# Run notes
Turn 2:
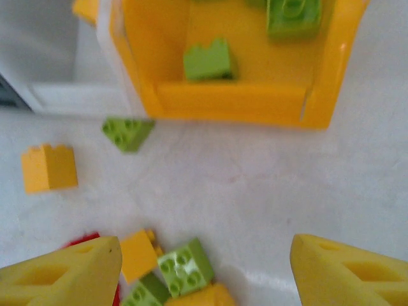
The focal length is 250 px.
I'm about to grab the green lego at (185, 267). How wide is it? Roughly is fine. About 4 cm.
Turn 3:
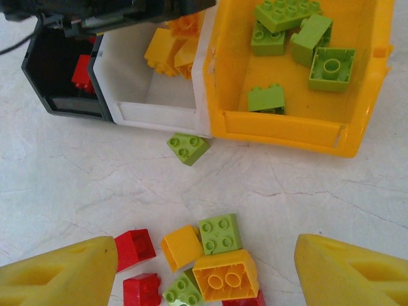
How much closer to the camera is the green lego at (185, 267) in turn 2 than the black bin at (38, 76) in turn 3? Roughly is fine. 12 cm.
